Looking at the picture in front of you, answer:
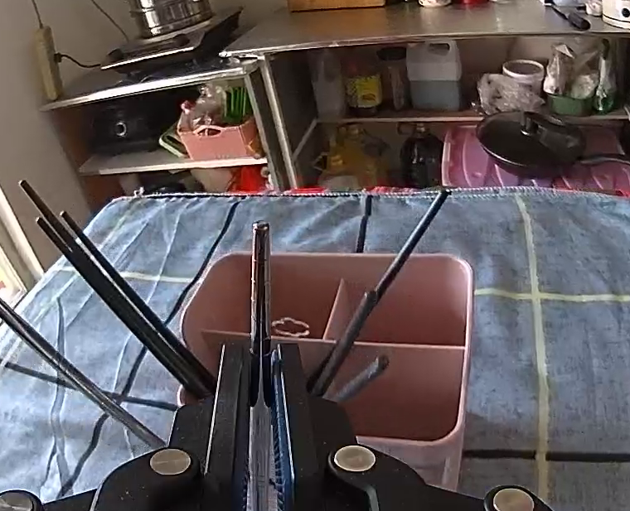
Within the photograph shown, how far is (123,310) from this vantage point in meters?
0.244

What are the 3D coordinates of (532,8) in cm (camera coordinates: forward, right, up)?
(112.9, 58.3, 62.5)

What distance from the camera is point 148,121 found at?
149.8cm

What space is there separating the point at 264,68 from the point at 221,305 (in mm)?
1038

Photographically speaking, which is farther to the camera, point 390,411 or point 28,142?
point 28,142

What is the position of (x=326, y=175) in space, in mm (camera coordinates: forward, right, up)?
(1573, 36, 246)

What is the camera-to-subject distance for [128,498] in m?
0.067

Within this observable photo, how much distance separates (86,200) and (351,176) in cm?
90.5

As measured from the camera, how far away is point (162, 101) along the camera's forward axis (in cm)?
145.4

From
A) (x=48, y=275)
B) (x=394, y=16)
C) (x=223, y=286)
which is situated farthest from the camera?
(x=394, y=16)

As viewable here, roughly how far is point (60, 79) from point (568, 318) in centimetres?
155.4

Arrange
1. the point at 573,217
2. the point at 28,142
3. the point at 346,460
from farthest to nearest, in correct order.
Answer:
1. the point at 28,142
2. the point at 573,217
3. the point at 346,460

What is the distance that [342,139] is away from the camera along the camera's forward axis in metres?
1.624

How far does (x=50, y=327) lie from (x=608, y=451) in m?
0.522

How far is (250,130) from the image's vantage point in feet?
4.359

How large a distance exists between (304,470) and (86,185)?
174.1cm

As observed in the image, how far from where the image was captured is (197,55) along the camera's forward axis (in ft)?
4.176

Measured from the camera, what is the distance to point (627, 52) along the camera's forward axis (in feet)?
4.033

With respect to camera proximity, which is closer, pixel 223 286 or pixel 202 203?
pixel 223 286

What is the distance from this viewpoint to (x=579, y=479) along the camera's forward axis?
0.906ft

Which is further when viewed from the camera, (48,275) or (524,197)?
(48,275)

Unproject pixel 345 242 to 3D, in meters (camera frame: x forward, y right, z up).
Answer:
(0.515, 0.031, 0.013)

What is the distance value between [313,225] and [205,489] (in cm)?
48.0
